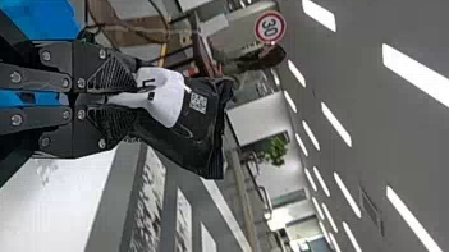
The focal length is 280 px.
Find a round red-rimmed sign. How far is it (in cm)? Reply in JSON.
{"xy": [270, 26], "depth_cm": 397.2}
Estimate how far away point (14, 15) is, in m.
0.55
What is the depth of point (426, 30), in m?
2.33
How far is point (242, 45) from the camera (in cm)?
676.8
